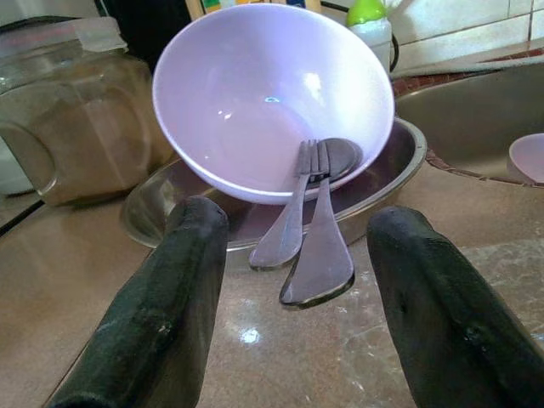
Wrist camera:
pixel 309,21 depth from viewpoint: 226 millimetres
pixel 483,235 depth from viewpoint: 157 millimetres
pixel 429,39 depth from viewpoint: 480 millimetres
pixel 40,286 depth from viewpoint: 215 millimetres
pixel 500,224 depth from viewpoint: 160 millimetres
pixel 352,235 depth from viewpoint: 167 millimetres
